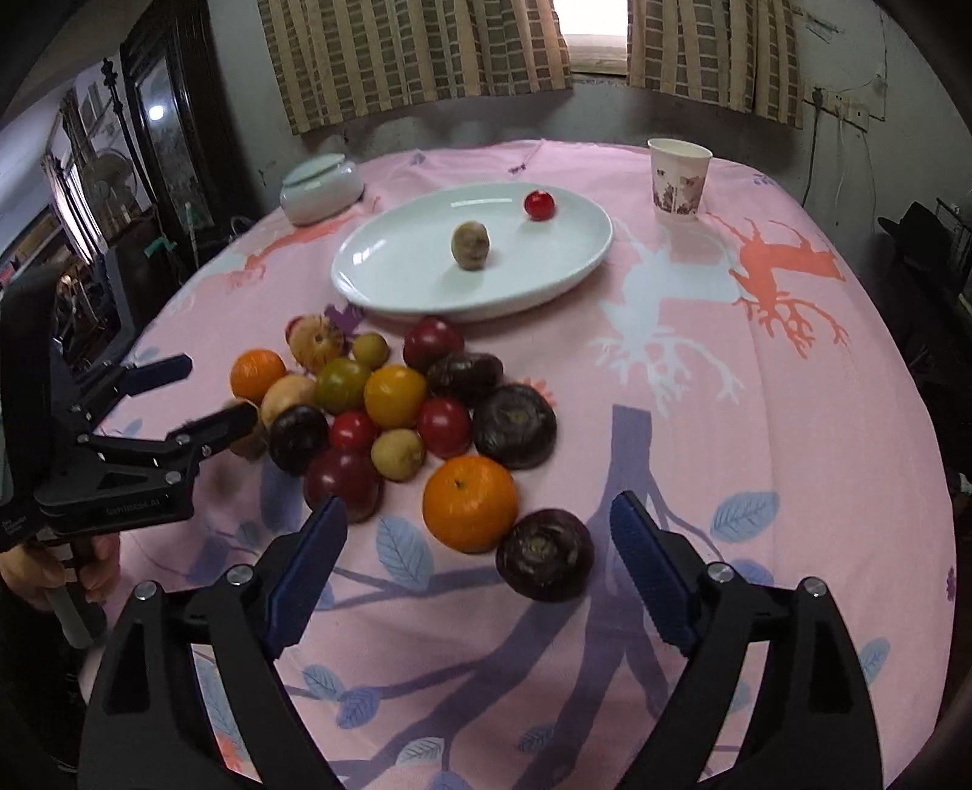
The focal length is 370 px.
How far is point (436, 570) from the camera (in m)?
0.17
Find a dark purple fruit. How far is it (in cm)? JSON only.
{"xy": [545, 558], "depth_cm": 14.5}
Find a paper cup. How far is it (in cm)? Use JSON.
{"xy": [680, 166], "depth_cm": 28.2}
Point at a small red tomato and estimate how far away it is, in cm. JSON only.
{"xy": [443, 426], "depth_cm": 19.4}
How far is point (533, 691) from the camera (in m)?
0.12
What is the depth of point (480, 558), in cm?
16.8
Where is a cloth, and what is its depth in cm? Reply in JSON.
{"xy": [723, 374], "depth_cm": 20.3}
